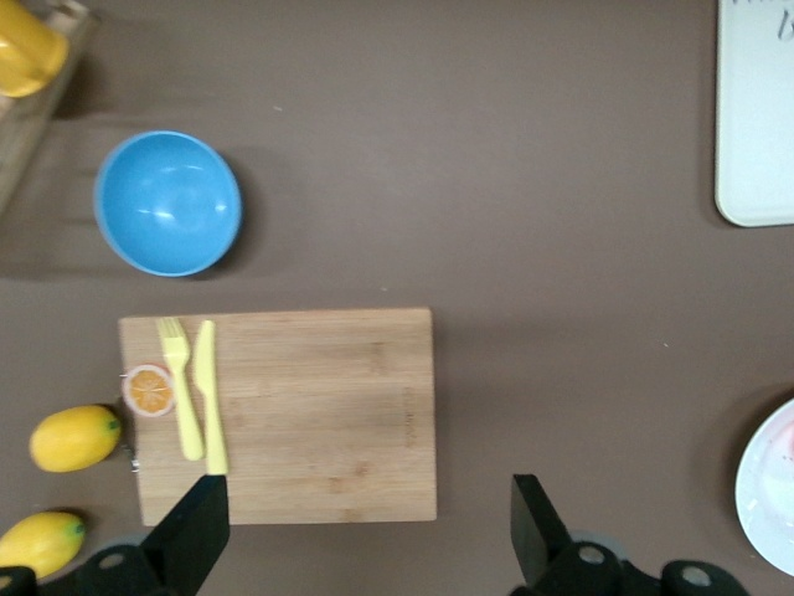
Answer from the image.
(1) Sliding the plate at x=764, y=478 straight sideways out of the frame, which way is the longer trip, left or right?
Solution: Left
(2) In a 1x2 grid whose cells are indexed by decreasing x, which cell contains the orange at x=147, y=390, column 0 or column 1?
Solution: Column 1
